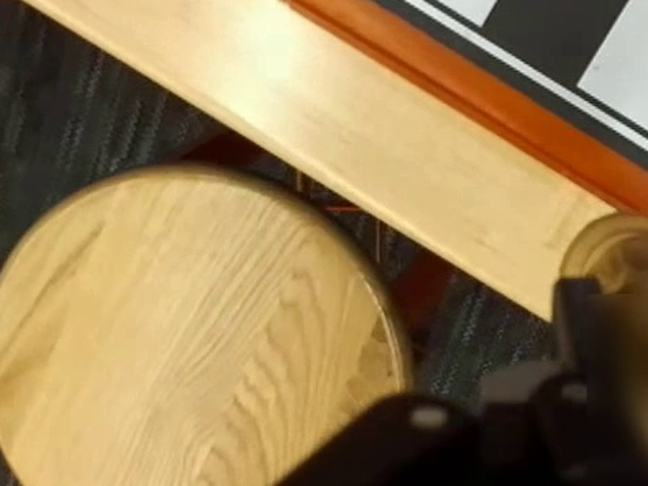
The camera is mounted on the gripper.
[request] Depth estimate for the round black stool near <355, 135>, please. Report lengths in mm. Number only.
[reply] Not in the image
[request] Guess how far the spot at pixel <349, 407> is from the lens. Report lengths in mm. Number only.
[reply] 741
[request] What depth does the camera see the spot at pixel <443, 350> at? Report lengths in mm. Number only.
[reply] 1343
